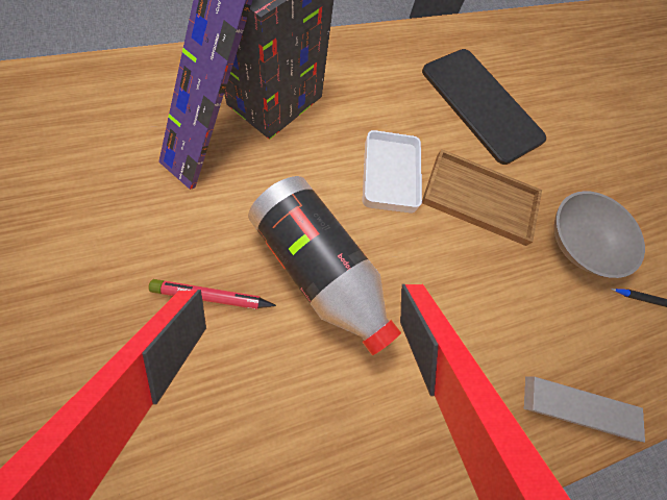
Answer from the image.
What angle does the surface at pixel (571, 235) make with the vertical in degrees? 90°
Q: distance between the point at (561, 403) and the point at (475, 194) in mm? 211 mm
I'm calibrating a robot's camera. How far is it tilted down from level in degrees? 68°
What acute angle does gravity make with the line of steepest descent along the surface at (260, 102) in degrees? 0°
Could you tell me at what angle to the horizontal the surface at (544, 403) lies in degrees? 0°
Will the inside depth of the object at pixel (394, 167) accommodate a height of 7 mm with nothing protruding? yes
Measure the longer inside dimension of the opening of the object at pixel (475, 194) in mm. 112 mm
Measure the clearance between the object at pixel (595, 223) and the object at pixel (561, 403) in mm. 109 mm
